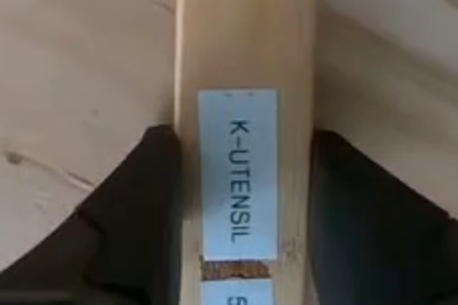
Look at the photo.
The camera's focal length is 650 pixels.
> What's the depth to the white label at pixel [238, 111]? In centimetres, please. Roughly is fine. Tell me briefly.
Looking through the camera, the white label at pixel [238, 111] is about 9 cm away.
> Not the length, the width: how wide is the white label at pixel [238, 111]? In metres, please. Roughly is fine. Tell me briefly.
The white label at pixel [238, 111] is roughly 0.01 m across.
